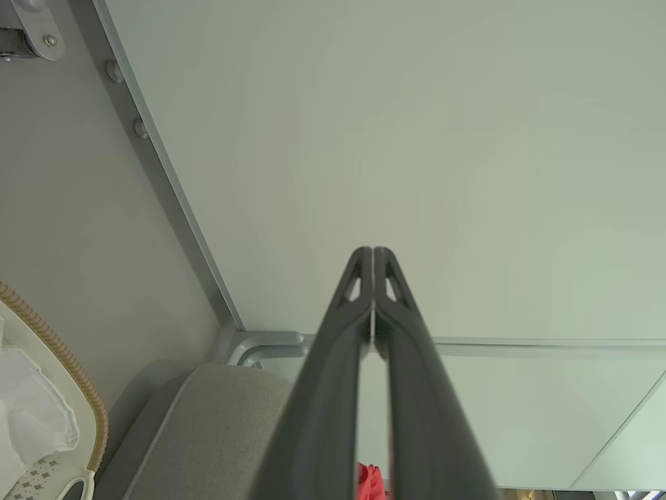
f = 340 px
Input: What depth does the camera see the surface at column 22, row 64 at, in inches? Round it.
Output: The camera is 18 in from the surface at column 22, row 64.
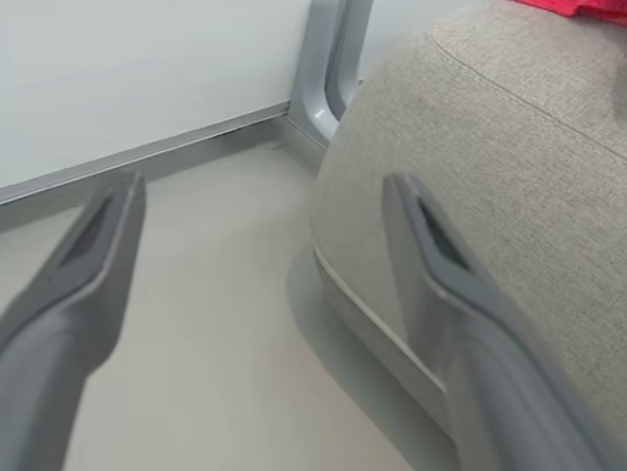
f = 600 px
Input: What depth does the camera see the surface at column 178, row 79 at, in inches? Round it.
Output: The camera is 24 in from the surface at column 178, row 79.
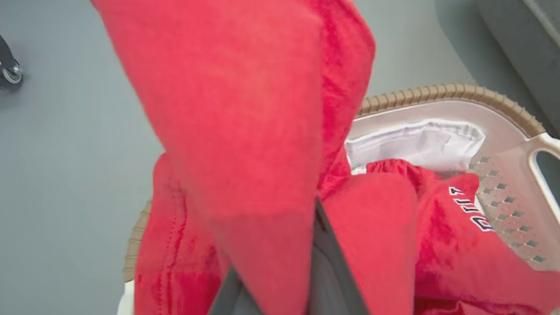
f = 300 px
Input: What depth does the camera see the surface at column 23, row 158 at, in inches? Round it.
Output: The camera is 13 in from the surface at column 23, row 158.
